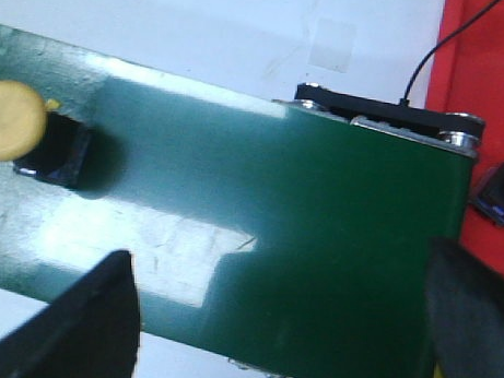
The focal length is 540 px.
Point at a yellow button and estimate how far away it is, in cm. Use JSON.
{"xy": [3, 114], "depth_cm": 23.0}
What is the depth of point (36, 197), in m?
0.303
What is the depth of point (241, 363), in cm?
29.1
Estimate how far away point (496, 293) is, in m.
0.088
